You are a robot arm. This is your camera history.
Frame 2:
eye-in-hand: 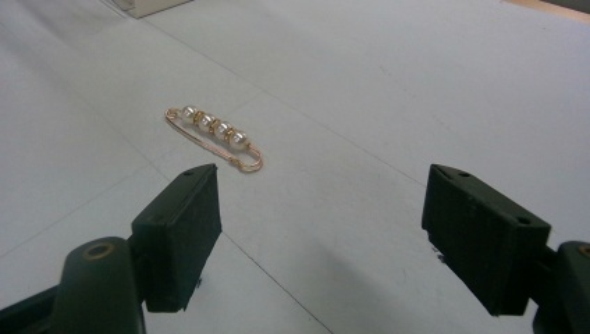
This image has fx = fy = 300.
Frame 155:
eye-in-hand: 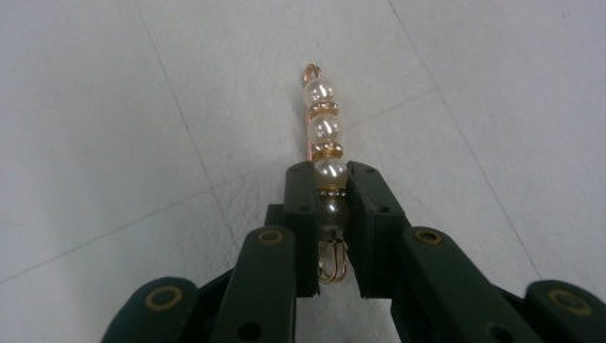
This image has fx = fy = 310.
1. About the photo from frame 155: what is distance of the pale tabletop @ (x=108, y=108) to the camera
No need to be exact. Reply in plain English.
The distance from the camera to the pale tabletop @ (x=108, y=108) is 0.12 metres.
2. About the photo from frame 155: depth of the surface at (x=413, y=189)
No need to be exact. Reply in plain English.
Relative to the camera, the surface at (x=413, y=189) sits at a depth of 0.11 metres.
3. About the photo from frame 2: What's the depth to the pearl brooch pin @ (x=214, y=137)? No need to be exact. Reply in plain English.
Relative to the camera, the pearl brooch pin @ (x=214, y=137) sits at a depth of 0.19 metres.
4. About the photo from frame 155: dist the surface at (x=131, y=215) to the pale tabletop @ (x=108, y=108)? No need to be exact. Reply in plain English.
Going straight from the surface at (x=131, y=215) to the pale tabletop @ (x=108, y=108) covers 0.04 metres.
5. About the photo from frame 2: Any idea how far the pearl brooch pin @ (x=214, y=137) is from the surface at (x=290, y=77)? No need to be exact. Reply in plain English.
The direct distance between the pearl brooch pin @ (x=214, y=137) and the surface at (x=290, y=77) works out to 0.08 metres.
